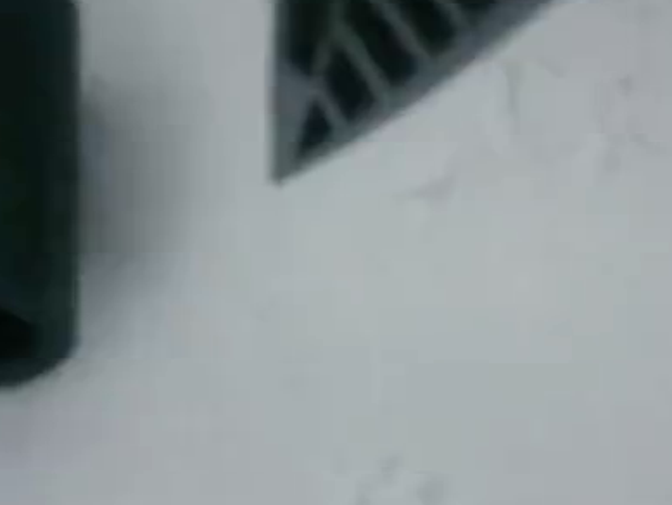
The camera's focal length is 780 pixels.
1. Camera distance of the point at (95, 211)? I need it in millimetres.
141
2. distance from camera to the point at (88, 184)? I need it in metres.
0.139
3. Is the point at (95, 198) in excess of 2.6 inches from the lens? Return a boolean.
True
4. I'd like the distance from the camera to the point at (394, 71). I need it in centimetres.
7.8
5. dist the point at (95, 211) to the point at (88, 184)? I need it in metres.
0.005
